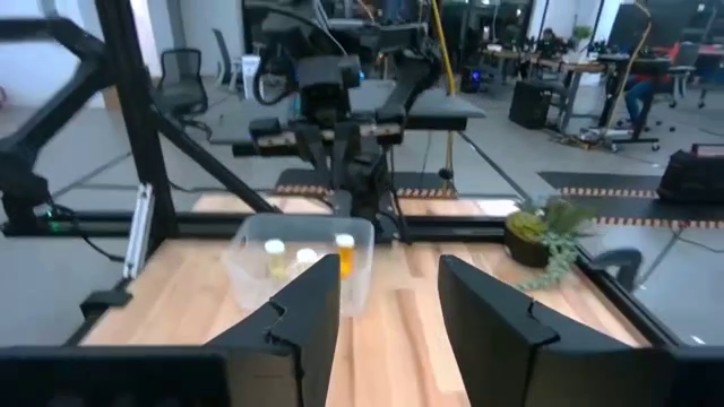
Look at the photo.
depth from camera for the point at (x=709, y=234)
A rough figure will do. Reply in plain English.

The camera sees the point at (x=709, y=234) at a depth of 2.4 m.

Is it the case that the point at (x=683, y=269) lies farther from the camera than the point at (x=341, y=374)?

yes

does the camera sit more than 3.3 m from the point at (x=670, y=285)

no

is the point at (x=317, y=321) closer than 0.095 m to the camera

yes

Roughly how far is the point at (x=341, y=374) from the point at (x=481, y=185) in the actual scene? A rough figure will do. Reply in plain English.

The straight-line distance between the point at (x=341, y=374) and the point at (x=481, y=185) is 2.8 m.

Which is closer to the camera if you compare the point at (x=542, y=150) and the point at (x=481, y=185)? Reply in plain English.

Between the point at (x=542, y=150) and the point at (x=481, y=185), the lens is nearest to the point at (x=481, y=185).

I need the actual distance from the point at (x=709, y=234) to the point at (x=317, y=321), not the on-screen one. A rough figure will do. Reply in plain English.

The segment joining the point at (x=709, y=234) and the point at (x=317, y=321) has a length of 3.3 m.

